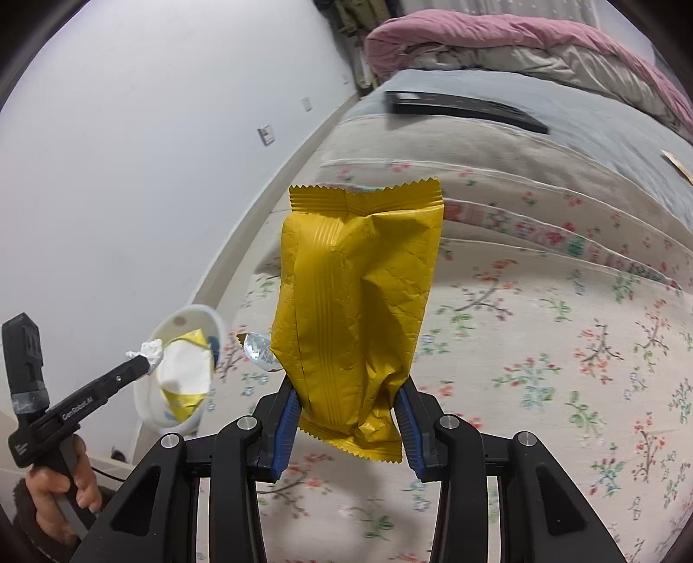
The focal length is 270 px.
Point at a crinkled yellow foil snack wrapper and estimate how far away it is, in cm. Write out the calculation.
Location: (355, 303)
Edge pixels: (278, 298), (422, 323)
Apparent size = √((422 − 278)² + (323 − 298)²) = 146 px
Physical size ≈ 4.9 cm
Depth = focal length × physical size ÷ apparent size = 270 × 4.9 ÷ 146 = 9.1 cm
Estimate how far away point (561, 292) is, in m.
0.180
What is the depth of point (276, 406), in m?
0.084
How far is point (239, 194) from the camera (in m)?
0.866
